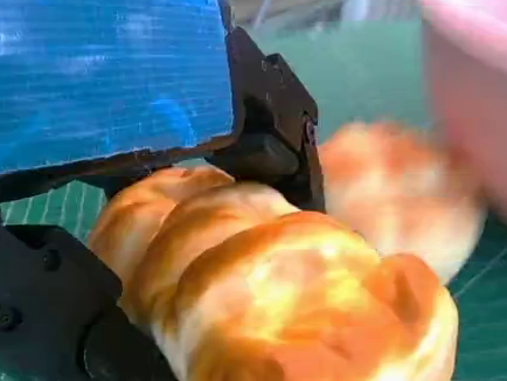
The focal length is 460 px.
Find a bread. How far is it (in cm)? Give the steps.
Location: (400, 188)
Edge pixels: (331, 137), (474, 248)
Size in pixels = sqrt((474 - 331)**2 + (248 - 137)**2) = 181 px
True size ~ 7.2 cm
Distance = focal length * true size / size in pixels = 460 * 7.2 / 181 = 18.3 cm
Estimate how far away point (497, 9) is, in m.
0.245
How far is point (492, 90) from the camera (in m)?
0.153
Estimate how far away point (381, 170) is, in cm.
17.9
